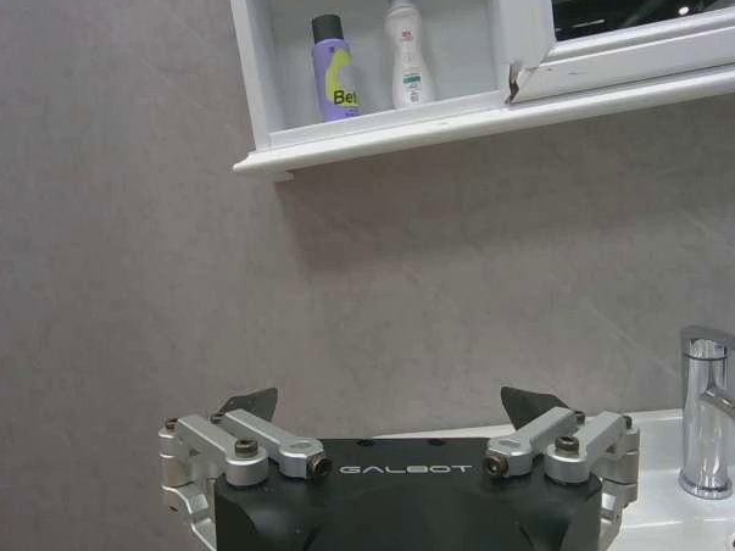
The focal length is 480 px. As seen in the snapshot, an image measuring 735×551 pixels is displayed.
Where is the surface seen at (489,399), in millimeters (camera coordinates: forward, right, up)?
(634, 163, -165)

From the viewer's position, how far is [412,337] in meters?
0.64

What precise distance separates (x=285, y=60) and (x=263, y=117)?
133mm

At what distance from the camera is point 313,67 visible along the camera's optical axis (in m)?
0.55

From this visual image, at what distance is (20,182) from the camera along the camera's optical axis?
2.265 feet

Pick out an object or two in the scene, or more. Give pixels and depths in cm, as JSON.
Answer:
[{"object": "purple bottle", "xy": [335, 71], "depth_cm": 53.8}, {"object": "white bottle", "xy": [406, 50], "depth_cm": 54.4}, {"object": "chrome tap", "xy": [711, 408], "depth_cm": 51.1}]

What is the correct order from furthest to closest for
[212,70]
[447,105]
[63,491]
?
[63,491] > [212,70] > [447,105]

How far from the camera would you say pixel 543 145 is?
58.6 centimetres

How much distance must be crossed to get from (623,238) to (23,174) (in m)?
0.83

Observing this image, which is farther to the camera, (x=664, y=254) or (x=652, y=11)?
(x=664, y=254)

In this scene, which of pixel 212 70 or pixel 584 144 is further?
pixel 212 70

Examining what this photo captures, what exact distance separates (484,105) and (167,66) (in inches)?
16.93

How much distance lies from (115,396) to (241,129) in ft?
1.44

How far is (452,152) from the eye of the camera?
1.970 feet

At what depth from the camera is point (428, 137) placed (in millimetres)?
494

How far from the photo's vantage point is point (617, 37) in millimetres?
461

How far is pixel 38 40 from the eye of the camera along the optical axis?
0.66m

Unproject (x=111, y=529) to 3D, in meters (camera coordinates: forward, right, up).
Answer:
(0.739, -0.406, -0.404)
